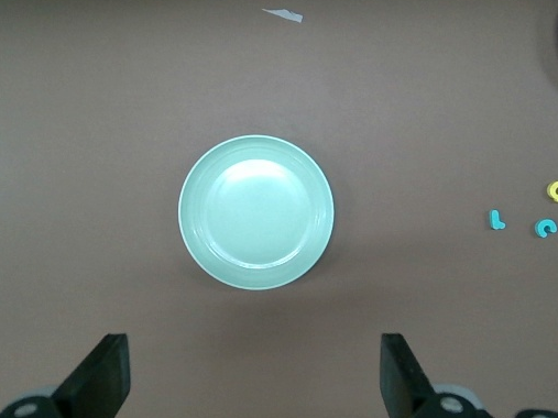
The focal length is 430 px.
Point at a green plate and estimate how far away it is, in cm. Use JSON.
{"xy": [255, 201], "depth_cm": 56.4}
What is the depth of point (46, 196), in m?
0.57
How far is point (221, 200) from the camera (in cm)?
56.4
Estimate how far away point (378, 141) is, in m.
0.56
